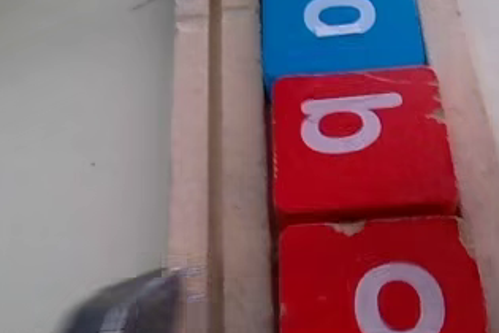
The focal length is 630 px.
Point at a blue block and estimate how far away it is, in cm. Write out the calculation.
Location: (339, 42)
Opposite edges: (264, 31), (415, 5)
Size in pixels = √((415 − 264)² + (31 − 5)²) = 153 px
Physical size ≈ 3.1 cm
Distance from the camera = focal length × physical size ÷ size in pixels = 630 × 3.1 ÷ 153 = 12.8 cm
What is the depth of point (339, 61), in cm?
11.7
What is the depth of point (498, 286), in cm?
10.1
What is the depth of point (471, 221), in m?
0.106
